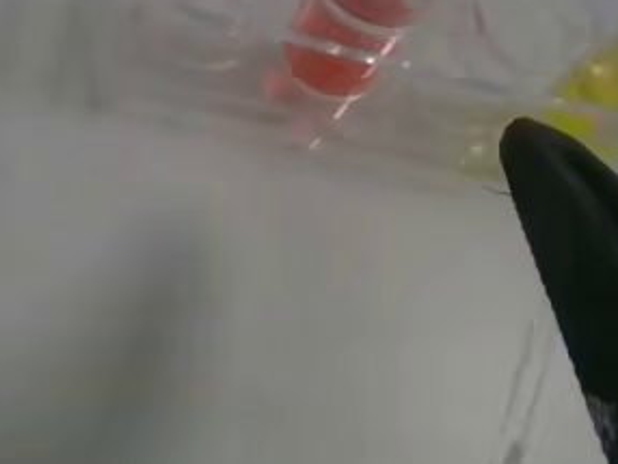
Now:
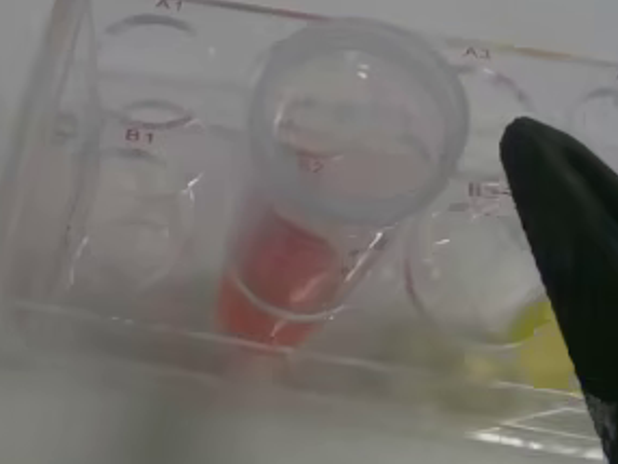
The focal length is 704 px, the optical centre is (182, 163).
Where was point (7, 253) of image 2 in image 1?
[82, 9]
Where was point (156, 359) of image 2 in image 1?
[218, 109]
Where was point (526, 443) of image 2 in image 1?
hidden
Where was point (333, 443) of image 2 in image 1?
[370, 190]
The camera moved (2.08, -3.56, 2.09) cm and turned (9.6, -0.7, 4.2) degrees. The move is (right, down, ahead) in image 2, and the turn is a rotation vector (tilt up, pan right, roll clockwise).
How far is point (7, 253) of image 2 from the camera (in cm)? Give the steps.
Match in image 1: (82, 9)
Lens distortion: small
With the camera's turn undone = (82, 9) rotated by (-9.6, 0.7, -4.2) degrees = (86, 137)
Disparity in y = 137 − 253 = -116 px
Pixels from centre = 137 − 163 = -26 px
Depth = (focal length × move down − pixels from centre × move ahead) ÷ disparity = (704 × (-3.56) − (-26) × 2.09) ÷ (-116) = (-2506.24 − (-54.34)) ÷ (-116) = -2451.9 ÷ (-116) = 21.1 cm
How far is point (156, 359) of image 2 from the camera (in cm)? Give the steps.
Match in image 1: (218, 109)
Lens distortion: small
With the camera's turn undone = (218, 109) rotated by (-9.6, 0.7, -4.2) degrees = (227, 224)
Disparity in y = 224 − 359 = -135 px
Pixels from centre = 224 − 163 = 61 px
Depth = (focal length × move down − pixels from centre × move ahead) ÷ disparity = (704 × (-3.56) − 61 × 2.09) ÷ (-135) = (-2506.24 − 127.49) ÷ (-135) = -2633.73 ÷ (-135) = 19.5 cm
